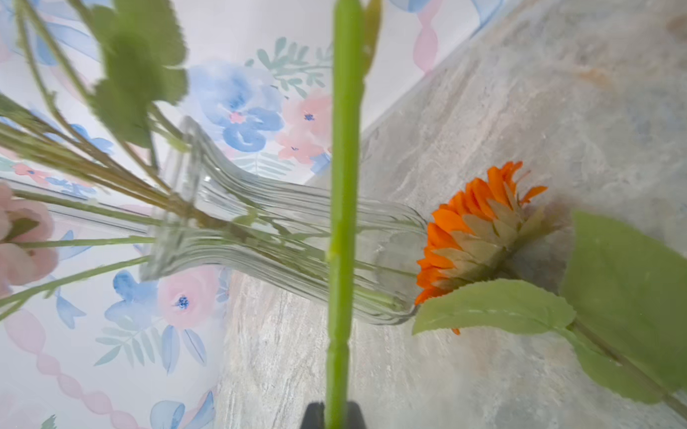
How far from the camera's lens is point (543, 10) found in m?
0.281

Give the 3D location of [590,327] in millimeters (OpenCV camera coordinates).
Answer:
(135, 58, 183)

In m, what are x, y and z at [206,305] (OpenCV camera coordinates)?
(-0.314, 0.197, 0.749)

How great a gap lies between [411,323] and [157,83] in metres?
0.256

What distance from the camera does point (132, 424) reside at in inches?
23.36

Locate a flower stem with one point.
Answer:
[345,138]

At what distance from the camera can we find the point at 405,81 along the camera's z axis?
40.7 cm

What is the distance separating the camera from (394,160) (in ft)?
1.266

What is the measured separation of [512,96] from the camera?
28.1 cm

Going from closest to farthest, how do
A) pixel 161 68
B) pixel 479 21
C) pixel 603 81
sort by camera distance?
pixel 161 68 < pixel 603 81 < pixel 479 21

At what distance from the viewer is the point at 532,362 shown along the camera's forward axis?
8.34 inches

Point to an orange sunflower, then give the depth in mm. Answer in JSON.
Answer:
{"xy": [475, 237], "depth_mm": 201}

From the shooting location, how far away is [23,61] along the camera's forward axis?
39.1cm

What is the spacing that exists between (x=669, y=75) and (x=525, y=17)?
0.425 ft

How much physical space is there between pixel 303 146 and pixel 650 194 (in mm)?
410

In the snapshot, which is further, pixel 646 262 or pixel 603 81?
pixel 603 81

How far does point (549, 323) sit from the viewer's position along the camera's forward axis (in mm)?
179

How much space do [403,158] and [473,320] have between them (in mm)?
213

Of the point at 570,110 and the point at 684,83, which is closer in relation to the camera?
the point at 684,83
